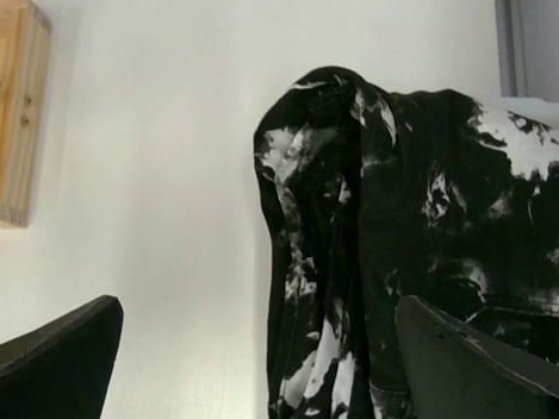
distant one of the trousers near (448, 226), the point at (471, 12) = point at (471, 12)
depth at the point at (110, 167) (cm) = 49
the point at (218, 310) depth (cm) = 45
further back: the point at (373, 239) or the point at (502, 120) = point at (502, 120)
